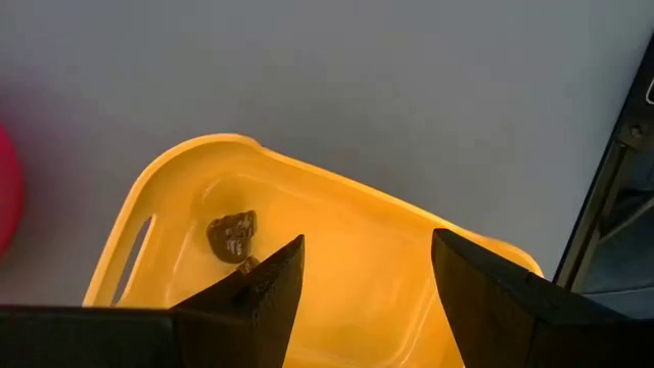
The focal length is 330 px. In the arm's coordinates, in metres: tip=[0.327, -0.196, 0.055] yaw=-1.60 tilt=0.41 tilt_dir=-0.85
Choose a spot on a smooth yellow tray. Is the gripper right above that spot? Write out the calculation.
Smooth yellow tray: at (337, 219)
Going straight down, the gripper lands at: (316, 218)
Offset right in the picture ≈ 0.011 m
Offset up in the picture ≈ -0.001 m
Picture right, in the arm's axes = (cos(yaw), sin(yaw)) = (cos(-1.60), sin(-1.60)) = (-0.029, -1.000)
Picture up, in the arm's axes = (-sin(yaw), cos(yaw)) = (1.000, -0.029)
Move = offset right * picture right + offset up * picture up = 0.011 * (-0.029, -1.000) + (-0.001) * (1.000, -0.029) = (-0.001, -0.011) m
Goal = tip + move = (0.327, -0.196) + (-0.001, -0.011) = (0.326, -0.207) m
Length of the move = sqrt((-0.001)^2 + (-0.011)^2) = 0.011 m
Lined up (within 0.02 m)? 0.011 < 0.02, so yes
